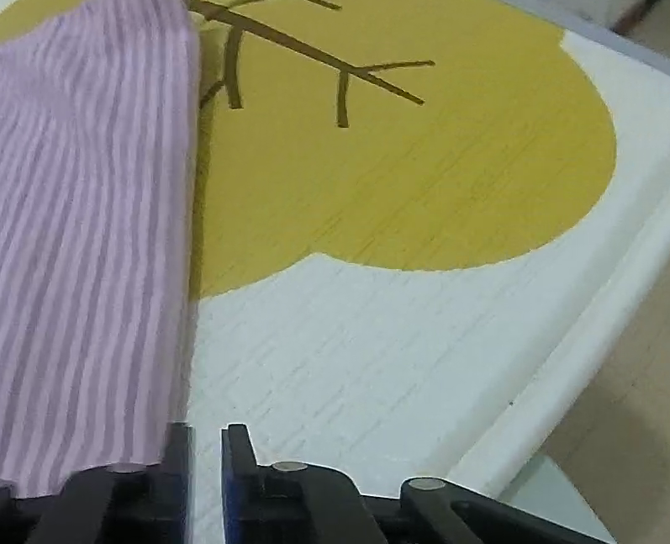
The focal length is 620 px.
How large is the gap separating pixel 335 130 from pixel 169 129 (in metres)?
0.075

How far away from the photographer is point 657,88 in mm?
273

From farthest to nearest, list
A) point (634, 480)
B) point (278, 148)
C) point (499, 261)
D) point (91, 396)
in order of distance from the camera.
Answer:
point (634, 480), point (278, 148), point (499, 261), point (91, 396)

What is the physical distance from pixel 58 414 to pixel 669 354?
3.405ft

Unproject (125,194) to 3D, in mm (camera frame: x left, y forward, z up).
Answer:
(82, 237, 31)

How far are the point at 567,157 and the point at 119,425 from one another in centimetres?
20.6

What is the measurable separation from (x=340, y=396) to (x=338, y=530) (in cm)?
13.1

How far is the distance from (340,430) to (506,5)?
25.7cm

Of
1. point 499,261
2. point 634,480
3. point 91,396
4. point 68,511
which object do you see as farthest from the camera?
point 634,480

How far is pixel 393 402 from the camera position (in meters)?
0.200

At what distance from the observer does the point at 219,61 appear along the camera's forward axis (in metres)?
0.324

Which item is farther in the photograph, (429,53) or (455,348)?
(429,53)

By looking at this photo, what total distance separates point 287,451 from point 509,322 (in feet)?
0.286

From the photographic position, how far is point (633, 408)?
925 millimetres

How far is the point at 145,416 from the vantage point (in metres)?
0.190

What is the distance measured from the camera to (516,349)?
0.677 feet

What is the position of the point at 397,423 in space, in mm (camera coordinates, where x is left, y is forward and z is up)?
(-21, 196, -48)

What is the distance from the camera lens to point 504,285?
0.221 m

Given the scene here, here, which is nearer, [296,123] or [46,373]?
[46,373]

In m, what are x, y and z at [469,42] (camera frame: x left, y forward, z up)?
(-0.074, 0.307, 0.118)

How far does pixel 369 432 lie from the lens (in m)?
0.195

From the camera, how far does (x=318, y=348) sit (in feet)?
0.707
